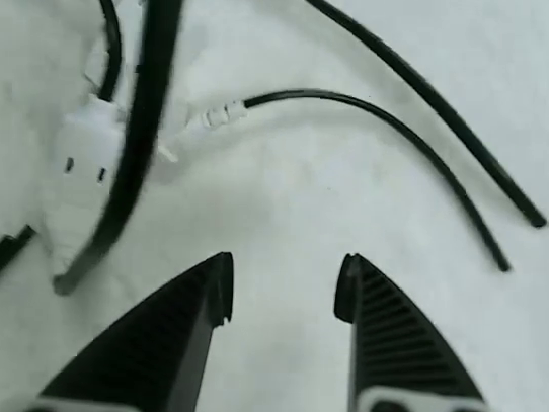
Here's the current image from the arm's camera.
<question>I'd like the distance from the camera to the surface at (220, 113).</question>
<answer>approx. 7.6 inches</answer>
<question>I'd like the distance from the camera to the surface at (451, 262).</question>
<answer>approx. 7.2 inches</answer>
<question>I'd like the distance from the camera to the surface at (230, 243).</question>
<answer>approx. 7.6 inches</answer>
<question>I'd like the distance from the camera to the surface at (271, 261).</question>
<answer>approx. 7.6 inches</answer>
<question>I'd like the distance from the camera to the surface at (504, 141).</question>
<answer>approx. 7.1 inches</answer>
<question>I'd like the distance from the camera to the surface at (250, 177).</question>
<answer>approx. 7.6 inches</answer>
